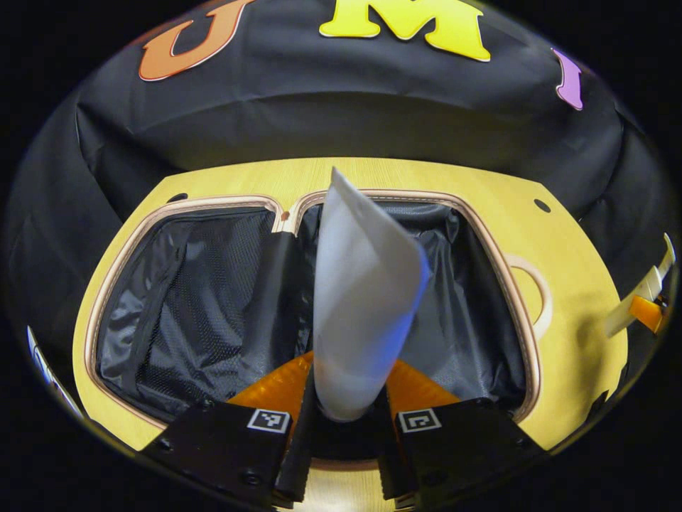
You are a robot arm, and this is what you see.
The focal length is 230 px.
Tell me whether point x=475, y=121 is closer to the camera than the open suitcase seen at x=521, y=299.
Answer:
nope
Tell me whether point x=413, y=230 is closer to the camera than point x=505, y=129.
Answer:
yep
Tell me whether point x=532, y=271 is closer to the camera than point x=165, y=195.
Answer:
yep
